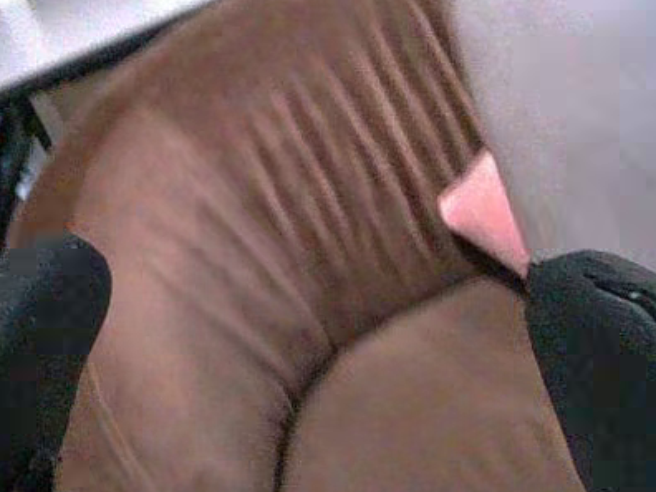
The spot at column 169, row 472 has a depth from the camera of 524 mm.
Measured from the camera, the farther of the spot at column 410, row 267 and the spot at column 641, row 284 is the spot at column 410, row 267.
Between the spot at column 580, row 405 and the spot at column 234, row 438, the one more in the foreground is the spot at column 580, row 405.
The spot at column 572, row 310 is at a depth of 92 mm.
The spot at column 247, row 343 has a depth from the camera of 657 mm.
